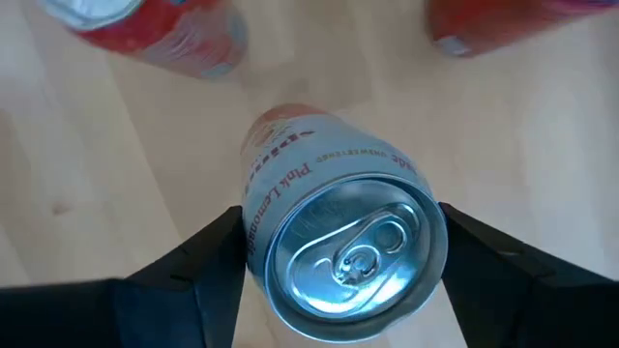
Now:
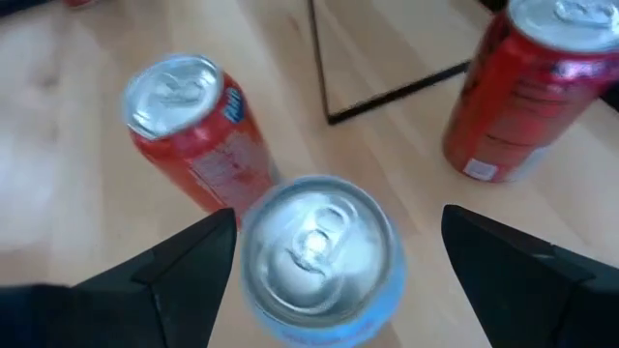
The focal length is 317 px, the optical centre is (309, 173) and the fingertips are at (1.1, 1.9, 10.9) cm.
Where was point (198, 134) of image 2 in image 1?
[144, 26]
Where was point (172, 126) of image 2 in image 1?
[111, 13]
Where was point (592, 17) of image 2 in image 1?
out of view
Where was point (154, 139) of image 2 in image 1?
[94, 29]
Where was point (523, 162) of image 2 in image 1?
[493, 51]
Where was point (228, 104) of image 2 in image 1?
out of view
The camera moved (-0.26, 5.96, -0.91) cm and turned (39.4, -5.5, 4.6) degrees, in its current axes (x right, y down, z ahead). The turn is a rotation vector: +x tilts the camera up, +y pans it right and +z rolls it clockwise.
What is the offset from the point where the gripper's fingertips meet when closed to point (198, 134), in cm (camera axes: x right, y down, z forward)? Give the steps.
Same point in image 1: (144, 26)
Lens distortion: small
With the camera's turn undone = (144, 26) rotated by (-39.4, 5.5, -4.6) degrees = (187, 268)
Shift in y = 268 - 134 = 134 px
Pixels from centre = 268 - 173 = 95 px
Depth = (focal length × move down - pixels from centre × move ahead) / shift = (317 × 5.96 - 95 × (-0.91)) / 134 = (1889.32 - (-86.45)) / 134 = 1975.77 / 134 = 14.7 cm
Right of the camera = (x - centre x) × depth / focal length = (198 - 309) × 14.7 / 317 = -5.1 cm
Down from the camera = (y - centre y) × depth / focal length = (134 - 173) × 14.7 / 317 = -1.8 cm
Offset = (right, down, depth) - fingertips = (-5.1, -1.8, 14.7) - (1.1, 1.9, 10.9) = (-6.2, -3.7, 3.8) cm
Would closing now pinch that exact spot? no
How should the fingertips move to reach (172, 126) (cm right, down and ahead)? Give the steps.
Same point in image 1: (111, 13)
Lens distortion: small
With the camera's turn undone = (111, 13) rotated by (-39.4, 5.5, -4.6) degrees = (161, 259)
Shift in y = 259 - 126 = 133 px
Pixels from centre = 259 - 173 = 86 px
Depth = (focal length × move down - pixels from centre × move ahead) / shift = (317 × 5.96 - 86 × (-0.91)) / 133 = (1889.32 - (-78.26)) / 133 = 1967.58 / 133 = 14.8 cm
Right of the camera = (x - centre x) × depth / focal length = (172 - 309) × 14.8 / 317 = -6.4 cm
Down from the camera = (y - centre y) × depth / focal length = (126 - 173) × 14.8 / 317 = -2.2 cm
Offset = (right, down, depth) - fingertips = (-6.4, -2.2, 14.8) - (1.1, 1.9, 10.9) = (-7.5, -4.1, 3.9) cm
Would closing now pinch that exact spot? no
